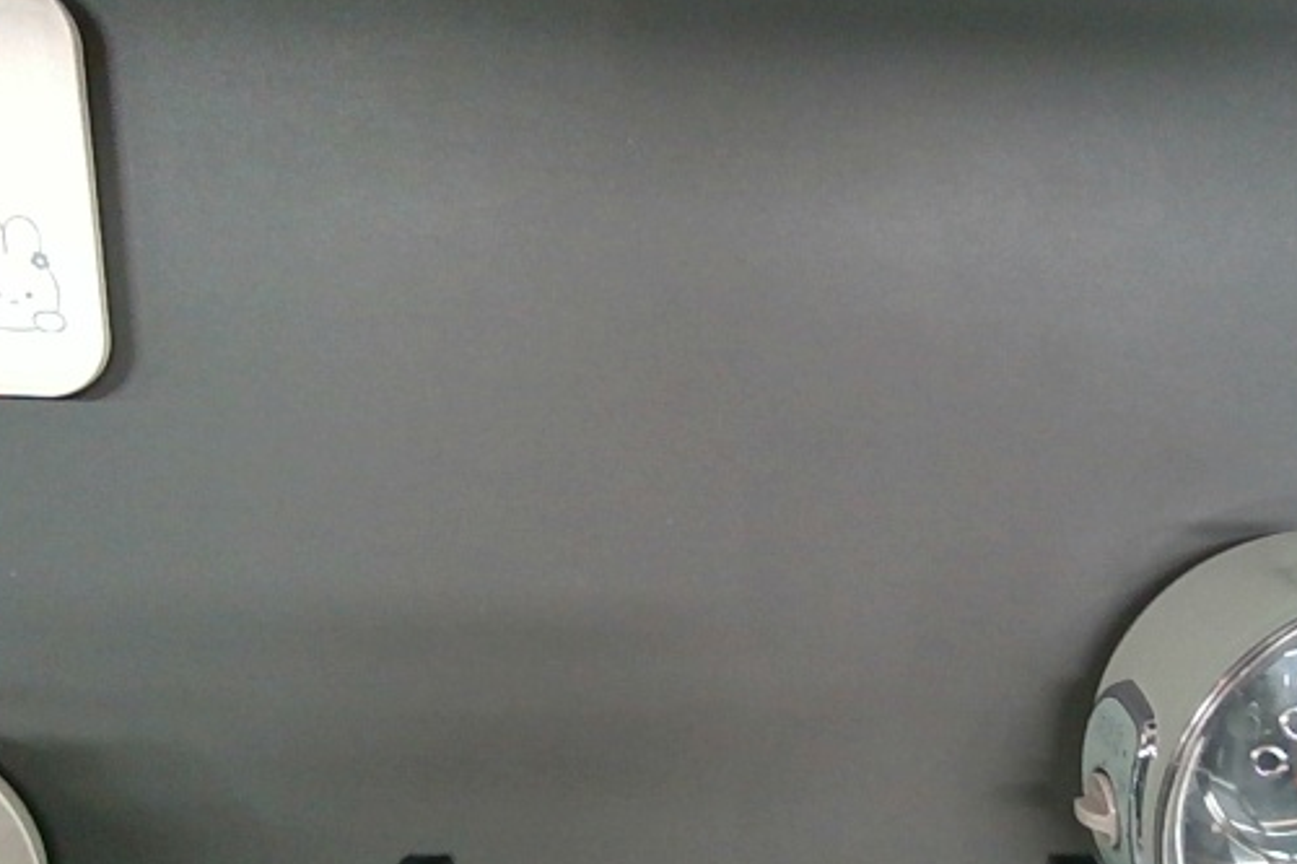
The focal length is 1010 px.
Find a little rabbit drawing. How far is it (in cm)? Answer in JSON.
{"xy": [9, 291], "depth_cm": 55.6}
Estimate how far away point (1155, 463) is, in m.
0.568
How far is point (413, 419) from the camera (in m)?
0.569
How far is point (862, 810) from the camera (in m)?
0.612
